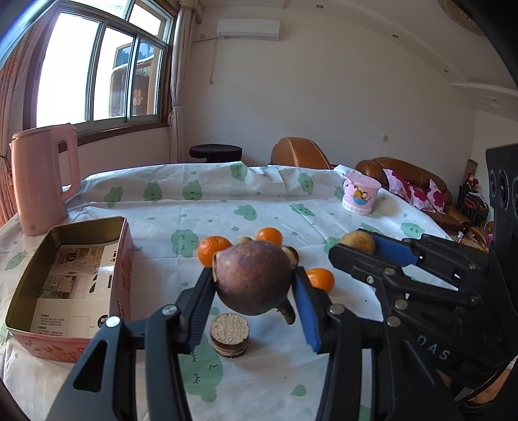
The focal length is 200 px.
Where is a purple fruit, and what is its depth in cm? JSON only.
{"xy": [254, 278], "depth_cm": 9.9}
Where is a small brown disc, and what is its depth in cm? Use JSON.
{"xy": [230, 334], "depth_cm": 14.2}
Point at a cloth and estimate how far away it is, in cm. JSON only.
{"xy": [259, 200], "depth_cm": 45.7}
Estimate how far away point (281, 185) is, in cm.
48.2
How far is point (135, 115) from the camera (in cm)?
147.8
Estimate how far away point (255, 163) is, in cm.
258.2
